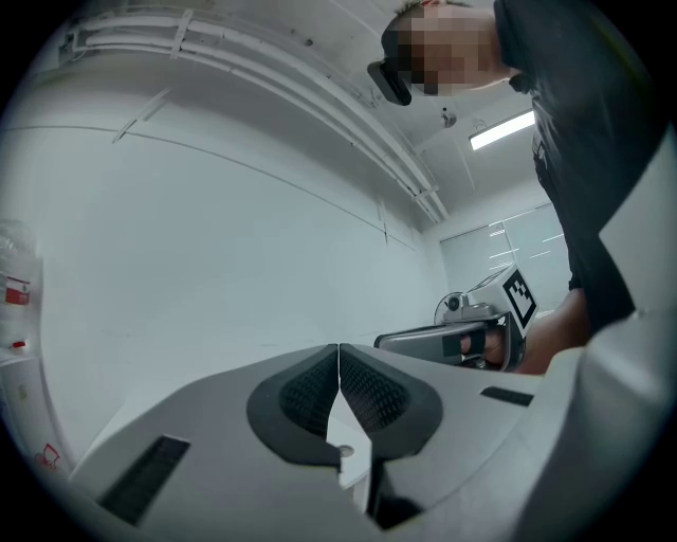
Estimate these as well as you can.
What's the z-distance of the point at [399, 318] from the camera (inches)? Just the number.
61.1

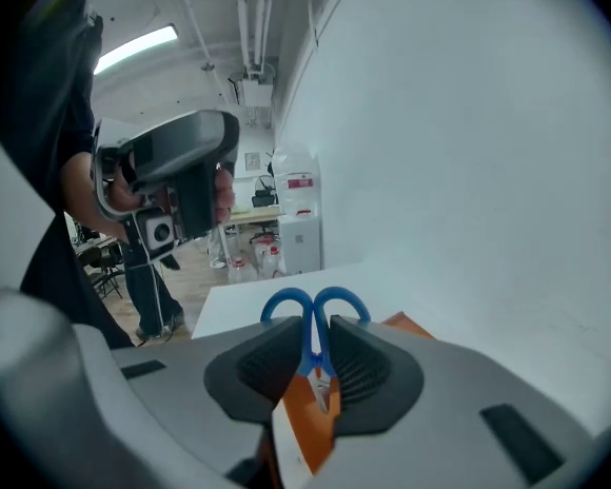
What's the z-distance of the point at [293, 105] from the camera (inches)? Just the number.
59.4

